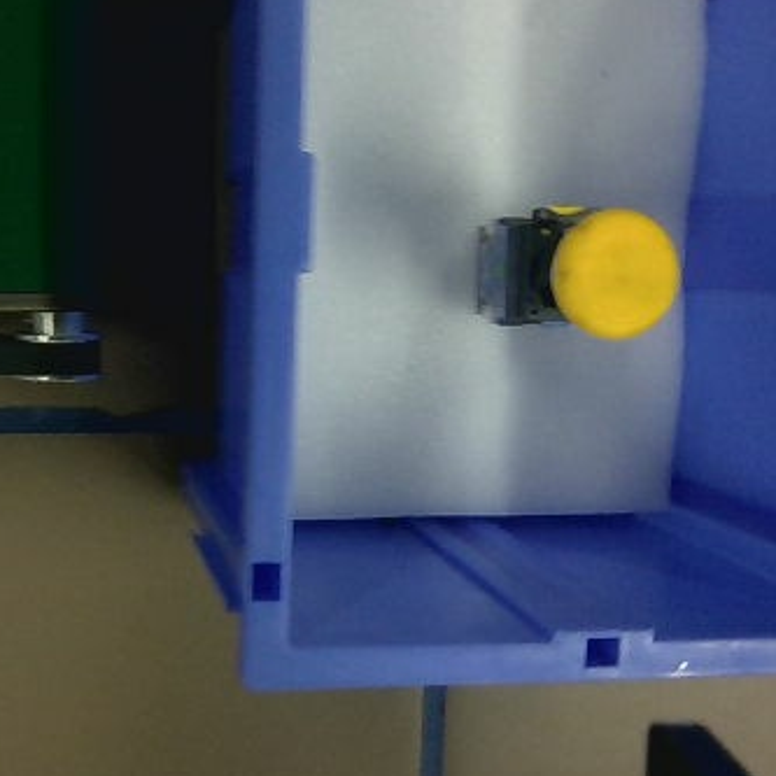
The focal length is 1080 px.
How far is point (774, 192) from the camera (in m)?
0.361
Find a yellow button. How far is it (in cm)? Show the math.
Pixel: (614, 273)
Opposite edges: (616, 210), (616, 339)
Size in pixels = 339 - 210 = 129 px
Real size ≈ 3.8 cm
Distance = focal length * real size / size in pixels = 1080 * 3.8 / 129 = 31.8 cm
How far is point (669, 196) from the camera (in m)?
0.401
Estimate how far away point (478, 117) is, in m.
0.385
